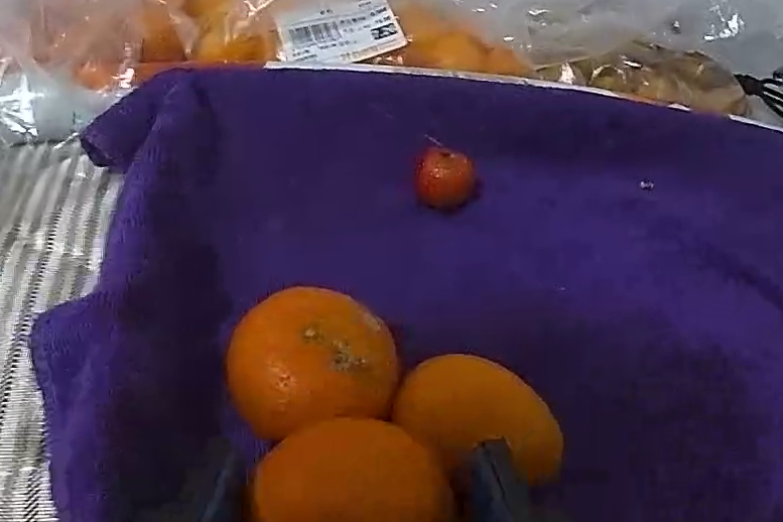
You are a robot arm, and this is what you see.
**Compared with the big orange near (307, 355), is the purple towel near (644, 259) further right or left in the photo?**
right

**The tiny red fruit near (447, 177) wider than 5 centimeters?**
no

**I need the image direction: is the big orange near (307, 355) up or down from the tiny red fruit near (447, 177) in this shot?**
down

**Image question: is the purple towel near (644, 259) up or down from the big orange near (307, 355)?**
up

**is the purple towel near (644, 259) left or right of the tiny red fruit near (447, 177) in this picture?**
right

